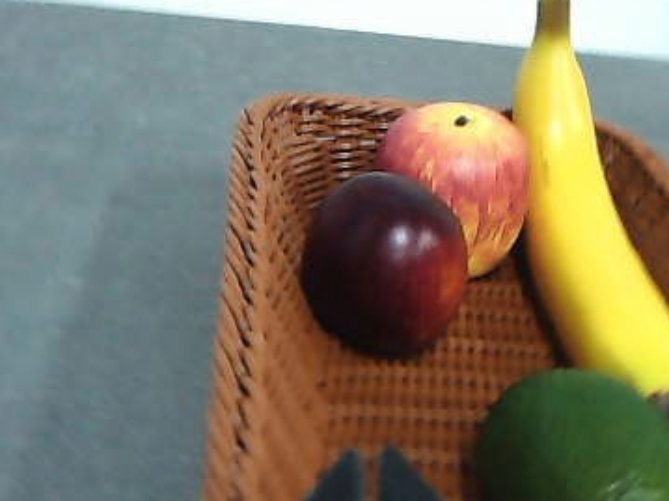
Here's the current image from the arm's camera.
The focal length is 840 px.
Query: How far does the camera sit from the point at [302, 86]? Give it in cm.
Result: 60
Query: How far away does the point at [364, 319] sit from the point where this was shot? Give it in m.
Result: 0.31
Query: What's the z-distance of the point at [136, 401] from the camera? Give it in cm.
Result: 30
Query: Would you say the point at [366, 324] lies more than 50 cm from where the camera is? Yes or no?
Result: No.
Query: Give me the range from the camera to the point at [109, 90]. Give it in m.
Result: 0.55
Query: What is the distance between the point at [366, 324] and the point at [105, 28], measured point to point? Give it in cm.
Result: 43
